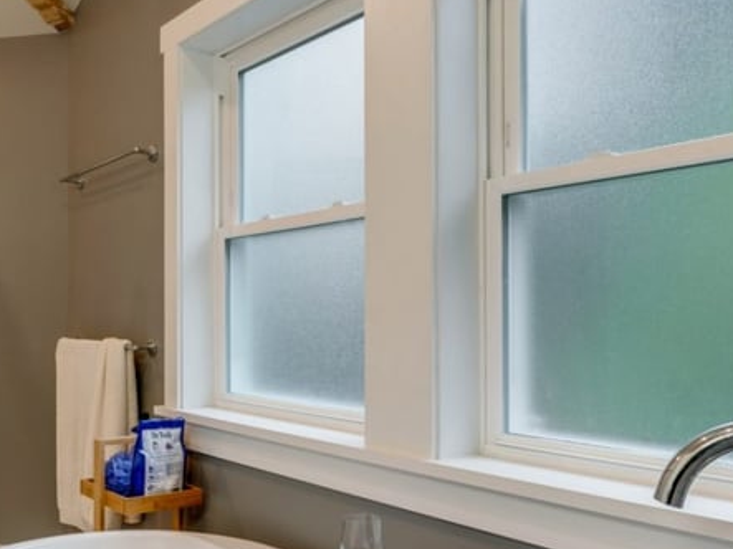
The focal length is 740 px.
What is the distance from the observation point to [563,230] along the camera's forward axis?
1561mm

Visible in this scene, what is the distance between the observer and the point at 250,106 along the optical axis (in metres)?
2.45

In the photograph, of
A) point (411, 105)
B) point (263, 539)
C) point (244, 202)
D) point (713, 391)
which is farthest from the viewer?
point (244, 202)

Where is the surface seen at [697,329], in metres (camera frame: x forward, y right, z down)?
(1.36, 0.53, 0.10)

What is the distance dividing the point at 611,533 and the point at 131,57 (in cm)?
234

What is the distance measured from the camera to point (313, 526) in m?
1.89

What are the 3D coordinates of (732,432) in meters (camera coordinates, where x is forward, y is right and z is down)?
(0.93, 0.40, 0.18)

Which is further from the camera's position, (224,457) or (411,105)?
(224,457)

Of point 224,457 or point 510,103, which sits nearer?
point 510,103

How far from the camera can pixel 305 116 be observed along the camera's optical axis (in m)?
2.24

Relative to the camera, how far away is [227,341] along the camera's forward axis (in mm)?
2407

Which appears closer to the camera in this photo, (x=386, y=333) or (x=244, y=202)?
(x=386, y=333)

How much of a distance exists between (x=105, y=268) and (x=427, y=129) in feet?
5.87

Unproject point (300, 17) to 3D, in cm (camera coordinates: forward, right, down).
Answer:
(222, -21, -74)

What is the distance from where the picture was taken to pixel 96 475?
2248 millimetres

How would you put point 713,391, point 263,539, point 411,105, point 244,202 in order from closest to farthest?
point 713,391 < point 411,105 < point 263,539 < point 244,202

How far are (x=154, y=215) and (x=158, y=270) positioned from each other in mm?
200

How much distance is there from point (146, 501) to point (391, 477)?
3.00 feet

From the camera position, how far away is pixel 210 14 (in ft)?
7.49

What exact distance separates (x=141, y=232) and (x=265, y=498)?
1.16 metres

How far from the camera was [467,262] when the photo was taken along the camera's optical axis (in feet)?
5.31

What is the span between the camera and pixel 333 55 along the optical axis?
2163 millimetres

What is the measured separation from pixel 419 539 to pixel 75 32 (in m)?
2.73
